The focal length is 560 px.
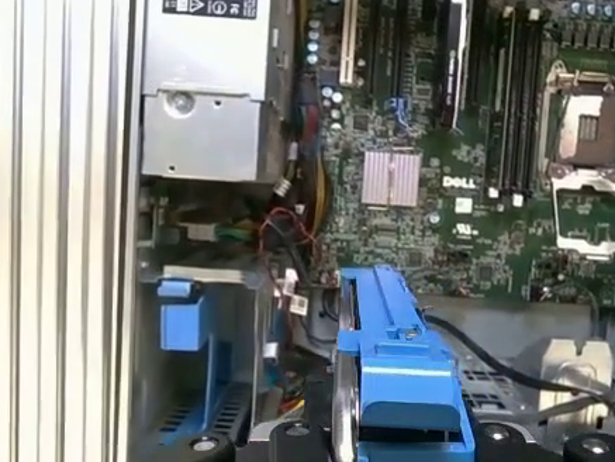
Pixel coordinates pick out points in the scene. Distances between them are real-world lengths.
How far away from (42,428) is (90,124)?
0.566 ft

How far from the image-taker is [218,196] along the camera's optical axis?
39.2 cm

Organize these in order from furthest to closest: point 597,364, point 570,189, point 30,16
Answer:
point 570,189 > point 597,364 > point 30,16

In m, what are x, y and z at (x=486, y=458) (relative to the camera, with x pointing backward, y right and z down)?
(-0.101, 0.033, 0.042)

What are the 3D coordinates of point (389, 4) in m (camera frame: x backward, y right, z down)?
(-0.437, 0.065, -0.179)

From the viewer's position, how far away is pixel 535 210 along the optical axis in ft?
1.449

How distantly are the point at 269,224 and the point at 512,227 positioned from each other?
0.204 m

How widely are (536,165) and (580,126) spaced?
0.047 metres

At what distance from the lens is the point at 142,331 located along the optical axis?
1.116 ft

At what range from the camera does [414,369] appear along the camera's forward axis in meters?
0.107

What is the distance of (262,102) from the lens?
1.002 feet

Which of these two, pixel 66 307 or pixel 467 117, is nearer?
pixel 66 307

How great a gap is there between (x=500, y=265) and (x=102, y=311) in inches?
11.93

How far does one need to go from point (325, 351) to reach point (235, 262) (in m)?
0.156

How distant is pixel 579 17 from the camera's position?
1.403 ft

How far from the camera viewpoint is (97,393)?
31.7 cm

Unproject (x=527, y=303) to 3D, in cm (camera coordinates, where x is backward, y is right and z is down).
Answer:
(-45.8, 18.4, 6.1)

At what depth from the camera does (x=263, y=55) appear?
0.300 meters

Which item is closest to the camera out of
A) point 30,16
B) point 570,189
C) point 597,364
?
point 30,16

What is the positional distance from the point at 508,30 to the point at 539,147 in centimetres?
9.5

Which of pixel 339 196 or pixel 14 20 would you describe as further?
pixel 339 196

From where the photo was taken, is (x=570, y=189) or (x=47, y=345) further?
(x=570, y=189)

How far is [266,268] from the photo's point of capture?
36.6 cm
